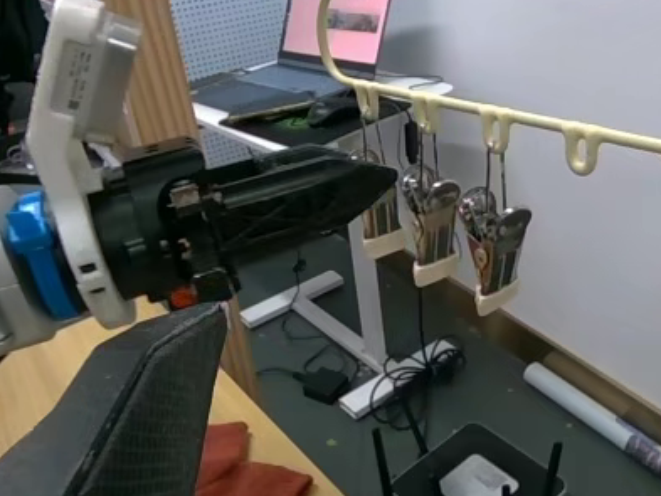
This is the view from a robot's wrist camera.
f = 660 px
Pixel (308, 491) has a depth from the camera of 417 millimeters.
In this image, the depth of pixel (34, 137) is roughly 232 millimeters.
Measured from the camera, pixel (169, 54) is 487 millimeters away.
